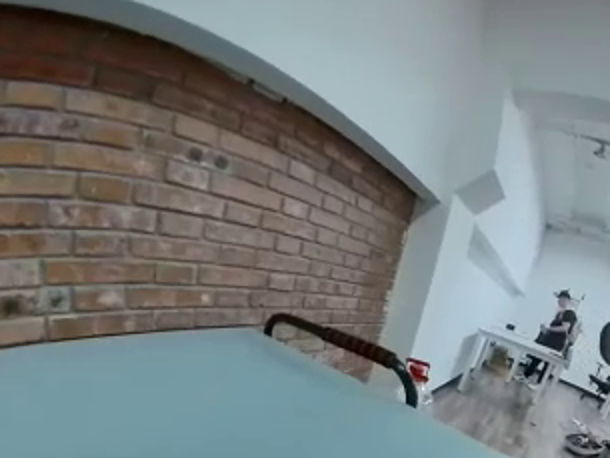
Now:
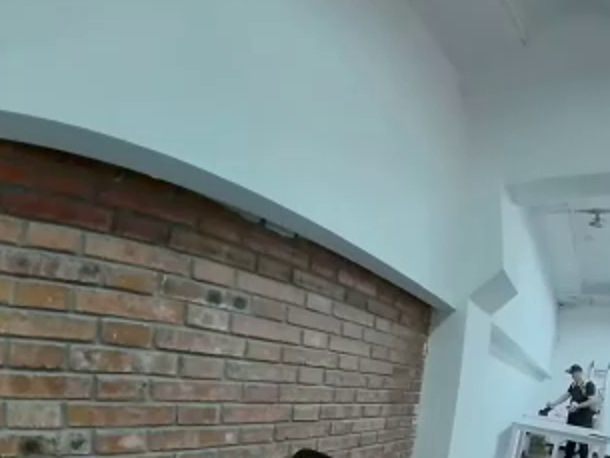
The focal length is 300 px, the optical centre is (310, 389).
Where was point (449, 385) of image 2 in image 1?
[423, 275]
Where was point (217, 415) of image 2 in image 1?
[193, 275]
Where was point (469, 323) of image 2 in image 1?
[451, 217]
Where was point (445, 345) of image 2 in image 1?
[424, 236]
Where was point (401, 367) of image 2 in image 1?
[378, 250]
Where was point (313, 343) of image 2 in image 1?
[292, 212]
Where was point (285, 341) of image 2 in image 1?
[264, 206]
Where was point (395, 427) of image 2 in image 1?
[366, 309]
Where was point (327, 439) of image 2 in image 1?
[300, 310]
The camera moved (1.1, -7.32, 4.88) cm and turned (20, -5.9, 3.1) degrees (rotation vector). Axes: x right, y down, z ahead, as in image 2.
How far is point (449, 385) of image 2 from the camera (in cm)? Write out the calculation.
Match in image 1: (423, 275)
Lens distortion: too large to triangulate
Depth ≈ 134.1 cm
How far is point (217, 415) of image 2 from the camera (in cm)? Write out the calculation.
Match in image 1: (193, 275)
Lens distortion: too large to triangulate
Depth ≈ 72.5 cm
